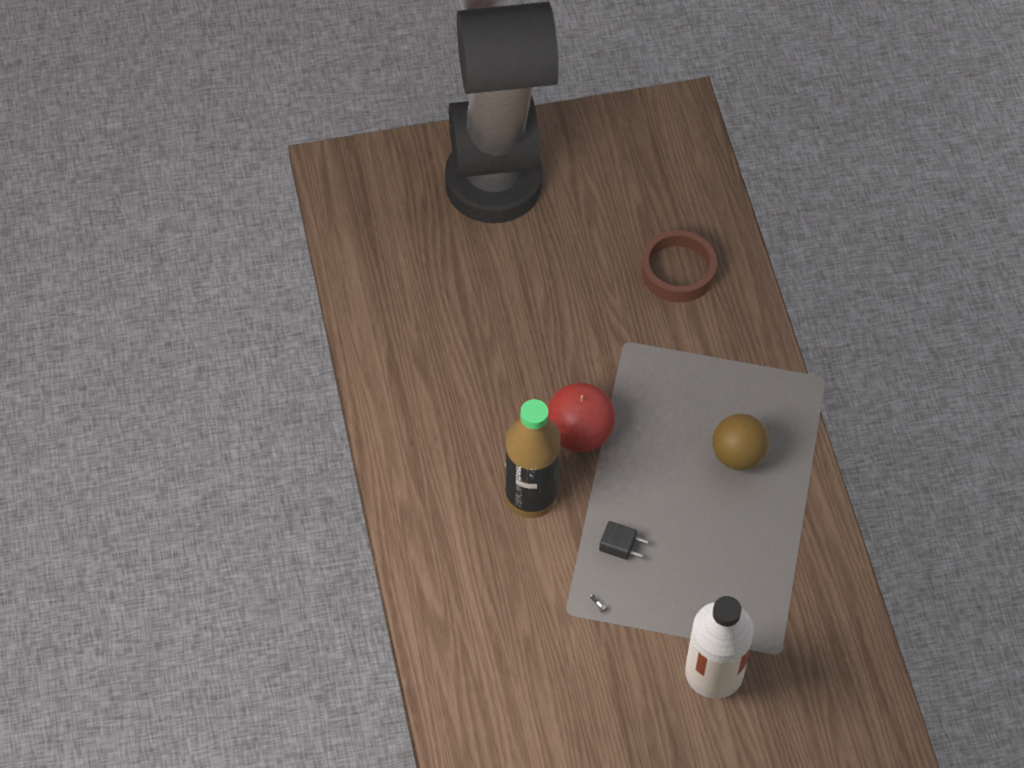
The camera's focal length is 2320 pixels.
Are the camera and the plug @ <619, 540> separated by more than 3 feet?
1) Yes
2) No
1)

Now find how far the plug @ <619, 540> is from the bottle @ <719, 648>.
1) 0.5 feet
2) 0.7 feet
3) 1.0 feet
2)

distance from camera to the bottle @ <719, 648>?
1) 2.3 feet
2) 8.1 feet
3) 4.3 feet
2)

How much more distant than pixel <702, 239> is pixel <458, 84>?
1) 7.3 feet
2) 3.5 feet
2)

